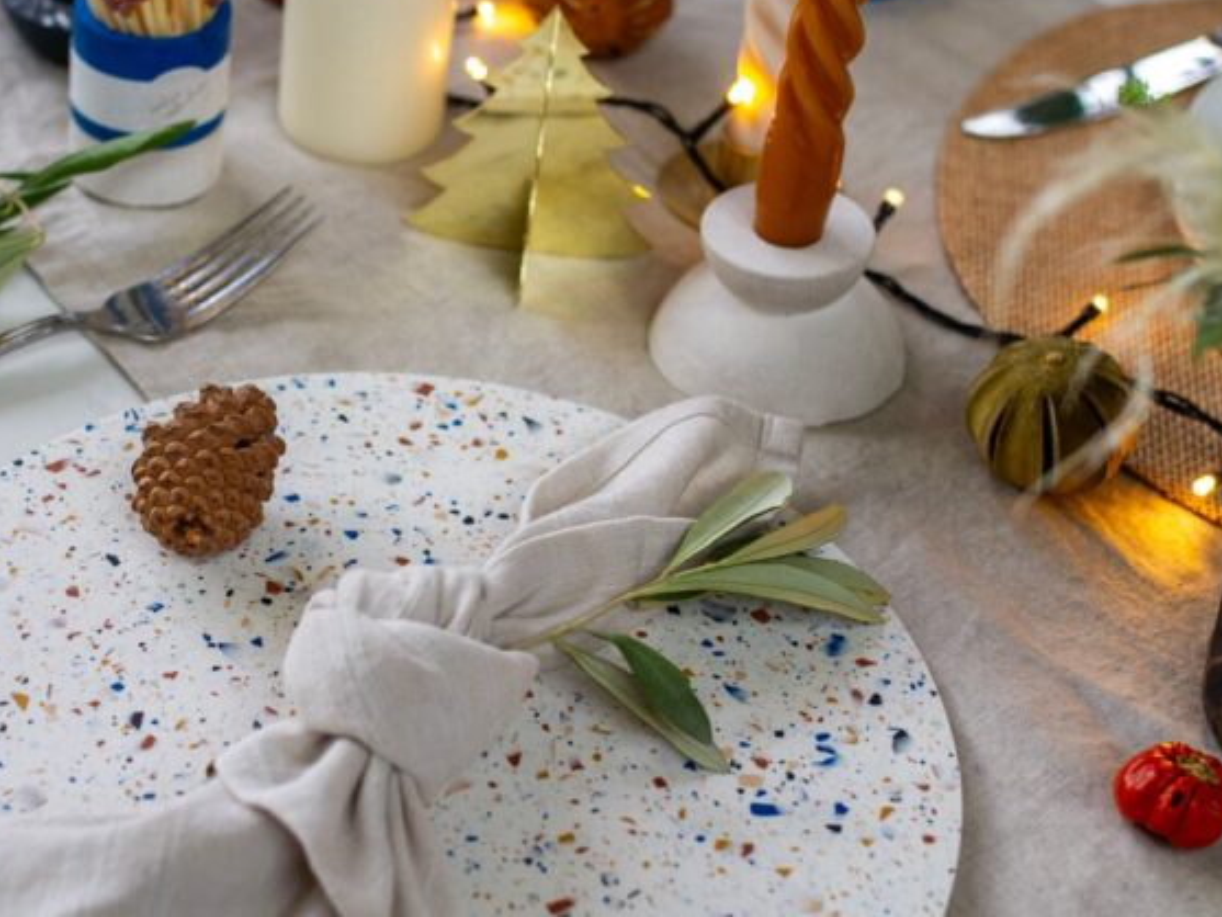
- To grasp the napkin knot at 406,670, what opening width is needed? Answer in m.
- 0.061 m
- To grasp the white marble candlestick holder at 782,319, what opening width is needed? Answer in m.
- 0.076 m
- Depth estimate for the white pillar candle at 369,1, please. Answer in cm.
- 100.5 cm.
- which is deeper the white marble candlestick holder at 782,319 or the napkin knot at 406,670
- The white marble candlestick holder sits farther back.
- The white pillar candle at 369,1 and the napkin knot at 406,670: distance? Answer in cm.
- Close to 30.3 cm.
